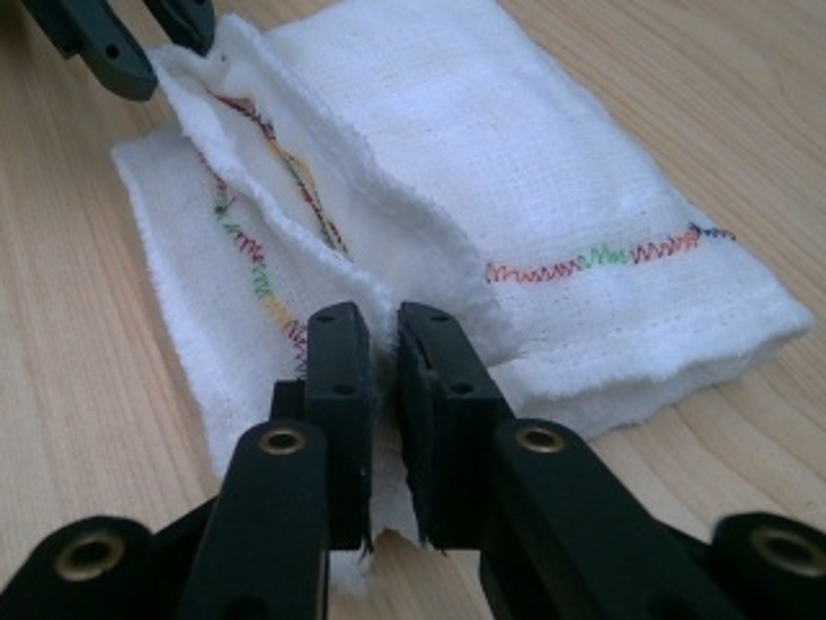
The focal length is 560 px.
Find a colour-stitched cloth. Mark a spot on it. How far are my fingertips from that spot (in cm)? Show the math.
Where the fingertips would meet: at (376, 342), depth: about 11.2 cm
Colour-stitched cloth: at (432, 143), depth: about 14.3 cm
Ahead = object depth - fingertip depth = 14.3 - 11.2 = 3.1 cm
Right of the fingertips: about 1.7 cm
Down from the fingertips: about -4.9 cm
Straight-line distance = sqrt(ahead^2 + right^2 + down^2) = sqrt(3.1^2 + 1.7^2 + (-4.9)^2) = 6.0 cm
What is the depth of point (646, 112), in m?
0.196
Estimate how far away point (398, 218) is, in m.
0.102
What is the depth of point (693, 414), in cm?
14.1
